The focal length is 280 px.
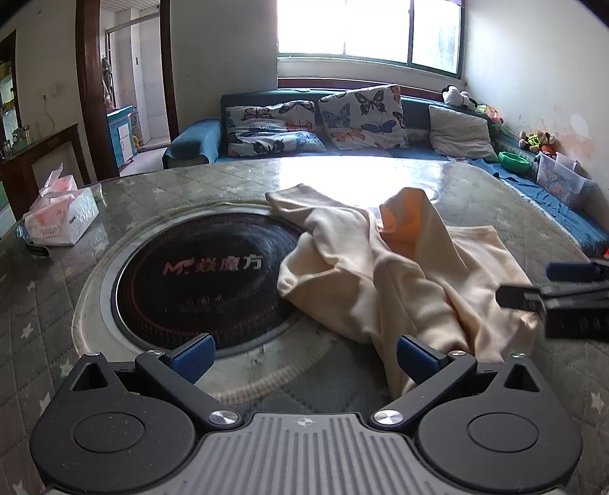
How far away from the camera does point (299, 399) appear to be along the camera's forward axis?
0.586 ft

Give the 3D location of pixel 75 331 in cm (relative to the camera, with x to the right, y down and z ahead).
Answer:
(-23.1, 6.2, 20.6)

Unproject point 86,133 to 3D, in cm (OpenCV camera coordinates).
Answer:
(-183.1, -112.7, 160.2)

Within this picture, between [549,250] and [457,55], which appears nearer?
[549,250]

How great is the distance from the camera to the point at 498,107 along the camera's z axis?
6.185 ft

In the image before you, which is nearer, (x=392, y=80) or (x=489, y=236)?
(x=489, y=236)

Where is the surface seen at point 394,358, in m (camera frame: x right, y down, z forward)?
(0.059, 0.061, 0.179)

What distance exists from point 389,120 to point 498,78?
4.752 ft

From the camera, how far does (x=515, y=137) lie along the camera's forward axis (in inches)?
66.32

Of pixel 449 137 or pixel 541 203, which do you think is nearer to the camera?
pixel 541 203

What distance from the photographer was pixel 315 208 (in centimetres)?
33.6

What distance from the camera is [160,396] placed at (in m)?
0.07

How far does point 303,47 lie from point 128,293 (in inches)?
110.28

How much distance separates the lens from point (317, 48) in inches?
82.46

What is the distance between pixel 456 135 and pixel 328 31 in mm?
1571

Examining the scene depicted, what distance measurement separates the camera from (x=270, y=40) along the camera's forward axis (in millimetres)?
1491

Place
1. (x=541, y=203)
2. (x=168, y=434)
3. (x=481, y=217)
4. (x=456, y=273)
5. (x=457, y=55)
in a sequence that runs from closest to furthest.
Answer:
(x=168, y=434), (x=456, y=273), (x=481, y=217), (x=541, y=203), (x=457, y=55)

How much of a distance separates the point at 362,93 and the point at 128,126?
275.6cm

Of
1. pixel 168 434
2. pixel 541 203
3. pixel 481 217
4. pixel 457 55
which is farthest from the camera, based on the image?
pixel 457 55

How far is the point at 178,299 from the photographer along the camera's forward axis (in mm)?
254

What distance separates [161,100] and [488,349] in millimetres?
4545

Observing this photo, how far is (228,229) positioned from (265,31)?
1.95m

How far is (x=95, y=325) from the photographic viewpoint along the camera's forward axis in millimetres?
217
